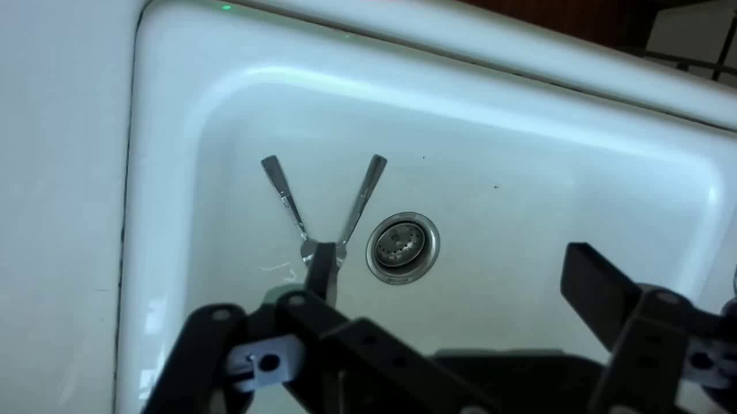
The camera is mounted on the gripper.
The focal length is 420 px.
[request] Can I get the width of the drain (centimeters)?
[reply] 11.4 cm
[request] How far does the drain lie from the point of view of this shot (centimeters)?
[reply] 62.3 cm
